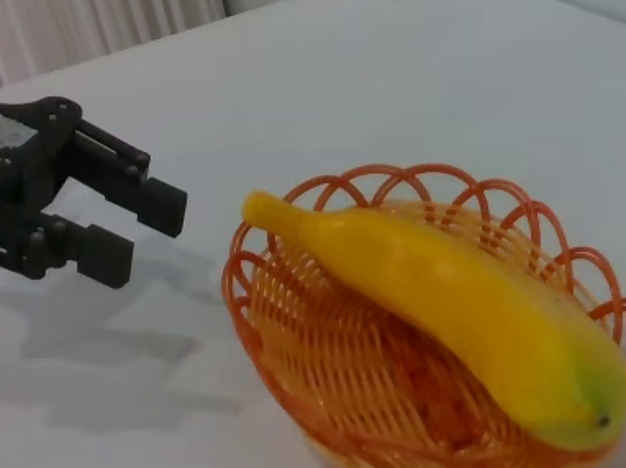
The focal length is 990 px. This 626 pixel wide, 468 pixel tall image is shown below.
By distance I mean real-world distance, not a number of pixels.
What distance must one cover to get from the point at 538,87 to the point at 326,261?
25.9 centimetres

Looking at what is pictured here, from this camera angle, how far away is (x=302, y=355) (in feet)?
1.121

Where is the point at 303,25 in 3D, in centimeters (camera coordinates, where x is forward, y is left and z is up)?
(72.3, 0.6, 15.1)

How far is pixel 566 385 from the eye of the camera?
261 millimetres

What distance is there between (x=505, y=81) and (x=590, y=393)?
34.6cm

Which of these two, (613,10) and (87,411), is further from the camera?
(613,10)

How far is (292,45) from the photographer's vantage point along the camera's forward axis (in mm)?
689

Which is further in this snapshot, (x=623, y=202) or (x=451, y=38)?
(x=451, y=38)

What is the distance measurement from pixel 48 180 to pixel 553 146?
25.0 cm

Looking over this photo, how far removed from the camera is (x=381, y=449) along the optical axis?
0.908 feet

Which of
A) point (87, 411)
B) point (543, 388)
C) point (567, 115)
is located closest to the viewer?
point (543, 388)

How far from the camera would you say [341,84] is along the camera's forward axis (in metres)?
0.616

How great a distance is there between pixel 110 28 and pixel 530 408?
1.301 metres

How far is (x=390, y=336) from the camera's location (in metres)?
0.354

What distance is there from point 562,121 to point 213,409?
10.22 inches

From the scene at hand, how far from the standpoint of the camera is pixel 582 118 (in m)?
0.520

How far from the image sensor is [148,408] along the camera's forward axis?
0.372 m

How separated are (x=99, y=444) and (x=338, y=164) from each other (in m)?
0.217

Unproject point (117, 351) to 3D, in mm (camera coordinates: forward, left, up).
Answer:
(407, 80, -48)

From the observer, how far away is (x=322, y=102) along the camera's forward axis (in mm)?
595

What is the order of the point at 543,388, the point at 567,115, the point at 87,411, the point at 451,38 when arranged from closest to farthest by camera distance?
the point at 543,388 < the point at 87,411 < the point at 567,115 < the point at 451,38

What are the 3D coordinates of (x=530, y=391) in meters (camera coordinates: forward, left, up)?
(0.266, -0.058, -0.043)

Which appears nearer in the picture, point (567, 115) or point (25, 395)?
point (25, 395)
